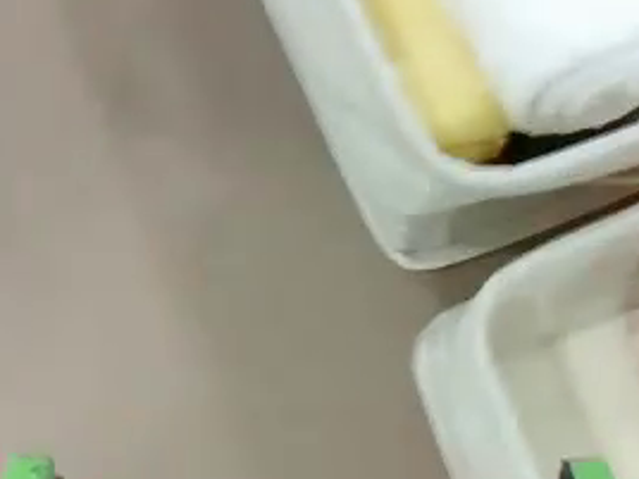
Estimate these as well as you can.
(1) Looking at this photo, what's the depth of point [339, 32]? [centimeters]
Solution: Roughly 30.9 cm from the viewpoint.
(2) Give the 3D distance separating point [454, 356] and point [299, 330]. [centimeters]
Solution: Best guess: 10.0 cm.
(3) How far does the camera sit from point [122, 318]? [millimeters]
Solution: The camera is 400 mm from point [122, 318].
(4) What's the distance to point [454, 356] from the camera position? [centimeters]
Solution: Around 32.1 cm.
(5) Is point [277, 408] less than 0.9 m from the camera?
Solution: Yes.
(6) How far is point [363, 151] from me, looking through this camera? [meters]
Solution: About 0.344 m.
